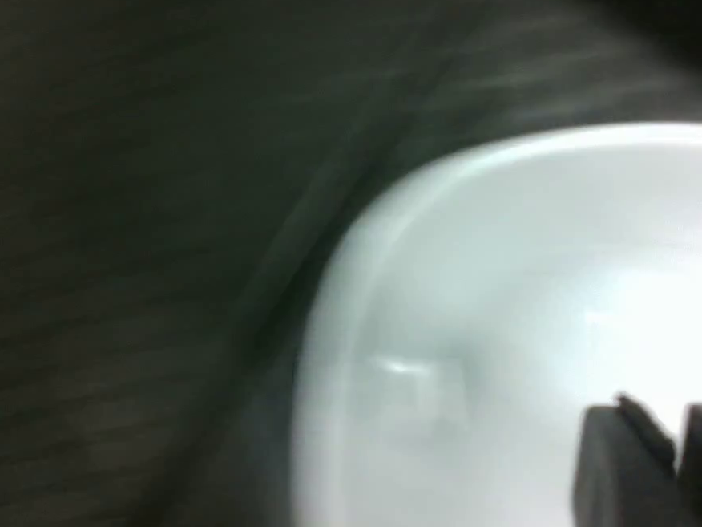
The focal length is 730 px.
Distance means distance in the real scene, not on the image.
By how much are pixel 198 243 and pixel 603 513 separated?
0.441 feet

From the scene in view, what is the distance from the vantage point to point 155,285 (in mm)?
198

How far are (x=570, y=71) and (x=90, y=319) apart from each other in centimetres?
14.1

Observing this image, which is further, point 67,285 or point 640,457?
point 67,285

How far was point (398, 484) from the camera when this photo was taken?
0.188 m

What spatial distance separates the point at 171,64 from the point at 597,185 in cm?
11.3

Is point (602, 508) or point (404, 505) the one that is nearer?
point (602, 508)

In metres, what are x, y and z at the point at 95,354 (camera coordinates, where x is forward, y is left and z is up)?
(0.202, 0.069, -0.025)

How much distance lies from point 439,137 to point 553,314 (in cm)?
5.2

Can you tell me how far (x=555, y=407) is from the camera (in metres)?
0.179

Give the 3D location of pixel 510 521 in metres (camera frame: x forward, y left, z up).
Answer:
(0.183, -0.041, -0.066)

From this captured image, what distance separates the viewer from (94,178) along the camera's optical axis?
0.653 ft

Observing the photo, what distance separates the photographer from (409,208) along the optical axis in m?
0.183

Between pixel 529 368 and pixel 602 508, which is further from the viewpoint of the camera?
pixel 529 368

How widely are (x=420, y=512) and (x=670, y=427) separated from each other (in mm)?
66

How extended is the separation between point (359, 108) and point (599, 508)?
0.399 ft

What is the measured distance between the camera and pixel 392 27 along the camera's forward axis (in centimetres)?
18.0

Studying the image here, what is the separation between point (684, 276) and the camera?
0.167m

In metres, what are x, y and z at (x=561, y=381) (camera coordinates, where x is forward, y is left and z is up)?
(0.178, -0.052, -0.029)

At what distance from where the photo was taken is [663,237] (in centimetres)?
17.0

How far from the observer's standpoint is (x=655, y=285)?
6.67 inches
